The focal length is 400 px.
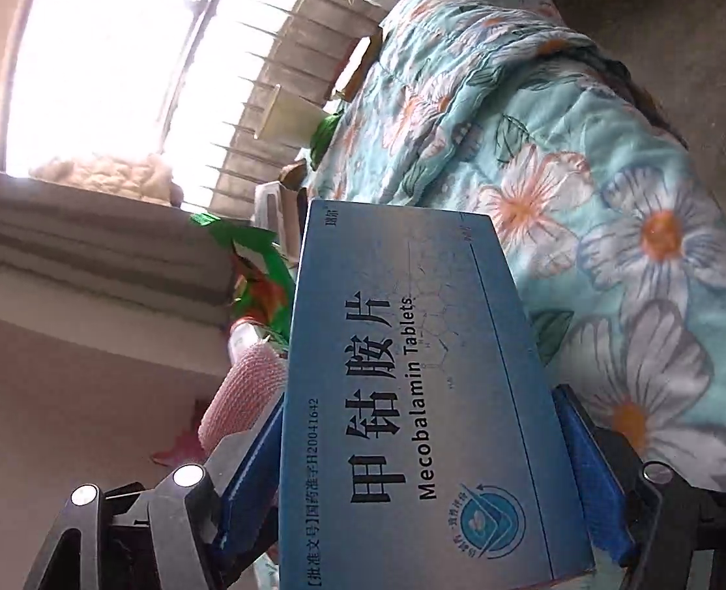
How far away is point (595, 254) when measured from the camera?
127mm

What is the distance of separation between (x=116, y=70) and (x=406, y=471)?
9.020 ft

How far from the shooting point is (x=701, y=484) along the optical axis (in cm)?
7.3

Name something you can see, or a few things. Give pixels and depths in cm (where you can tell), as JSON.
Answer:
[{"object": "pink sleeve", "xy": [242, 391]}, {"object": "medicine box", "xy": [418, 417], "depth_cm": 9.2}, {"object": "quilt", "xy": [620, 228], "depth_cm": 12.0}]

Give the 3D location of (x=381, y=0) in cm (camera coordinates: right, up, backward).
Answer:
(2.2, 84.5, -93.3)

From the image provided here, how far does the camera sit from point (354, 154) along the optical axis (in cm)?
35.9

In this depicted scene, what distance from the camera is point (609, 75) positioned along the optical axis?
0.191 m

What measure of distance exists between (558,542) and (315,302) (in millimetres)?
89

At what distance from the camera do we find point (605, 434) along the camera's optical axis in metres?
0.079

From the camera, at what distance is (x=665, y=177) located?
111mm

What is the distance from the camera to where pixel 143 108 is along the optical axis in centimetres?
204.4

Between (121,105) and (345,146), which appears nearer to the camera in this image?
(345,146)

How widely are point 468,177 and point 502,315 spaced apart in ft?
0.382

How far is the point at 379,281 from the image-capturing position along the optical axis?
0.400 feet

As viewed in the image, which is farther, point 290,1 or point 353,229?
point 290,1

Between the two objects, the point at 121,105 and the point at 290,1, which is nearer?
the point at 290,1

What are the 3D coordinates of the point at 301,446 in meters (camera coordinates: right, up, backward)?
(-0.014, -0.033, -0.084)

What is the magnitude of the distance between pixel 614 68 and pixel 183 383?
1.613 m
